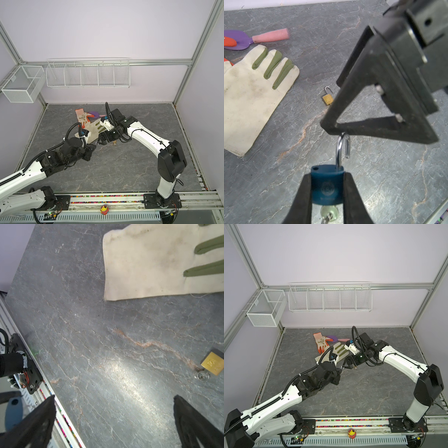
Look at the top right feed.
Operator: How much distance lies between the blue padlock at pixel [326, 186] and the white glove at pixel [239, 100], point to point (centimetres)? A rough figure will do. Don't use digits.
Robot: twenty-eight centimetres
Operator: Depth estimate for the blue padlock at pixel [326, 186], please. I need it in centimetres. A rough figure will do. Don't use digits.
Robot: nine centimetres
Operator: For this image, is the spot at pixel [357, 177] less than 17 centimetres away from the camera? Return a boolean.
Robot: false
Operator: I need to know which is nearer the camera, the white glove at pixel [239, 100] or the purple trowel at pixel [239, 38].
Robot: the white glove
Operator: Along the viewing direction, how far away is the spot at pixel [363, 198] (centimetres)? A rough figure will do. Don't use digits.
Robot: twenty-seven centimetres
